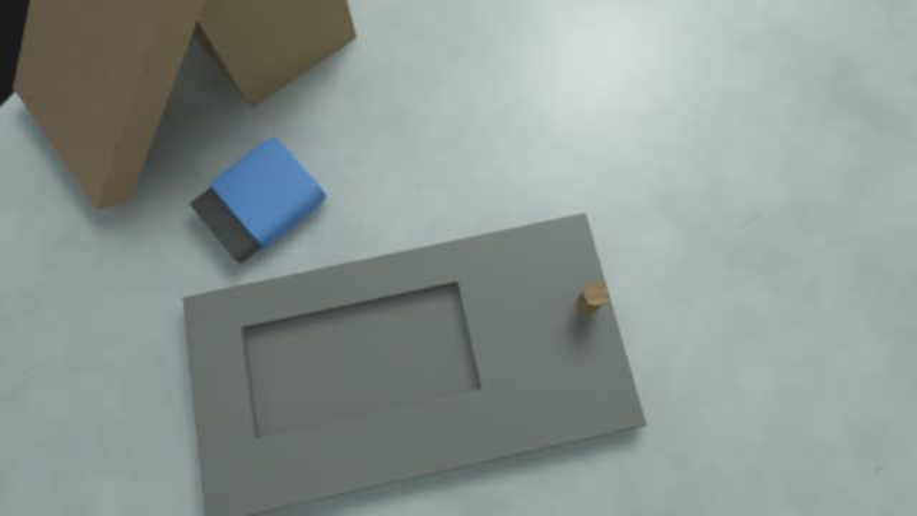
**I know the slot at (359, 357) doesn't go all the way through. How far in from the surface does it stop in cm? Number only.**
0.6

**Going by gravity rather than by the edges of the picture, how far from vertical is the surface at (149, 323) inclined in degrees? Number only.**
90

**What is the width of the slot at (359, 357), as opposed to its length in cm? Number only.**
4.4

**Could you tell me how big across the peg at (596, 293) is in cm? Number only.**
0.9

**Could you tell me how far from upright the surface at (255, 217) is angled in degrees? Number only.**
90

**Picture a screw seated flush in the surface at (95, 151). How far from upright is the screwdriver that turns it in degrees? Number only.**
46

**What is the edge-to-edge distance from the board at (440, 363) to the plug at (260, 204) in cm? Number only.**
1.0

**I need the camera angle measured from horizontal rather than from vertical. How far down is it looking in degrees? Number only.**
74

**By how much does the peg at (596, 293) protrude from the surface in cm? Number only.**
1.9

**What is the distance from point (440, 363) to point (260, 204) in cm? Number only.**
9.8

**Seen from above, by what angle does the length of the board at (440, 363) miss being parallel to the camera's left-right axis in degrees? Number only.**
12

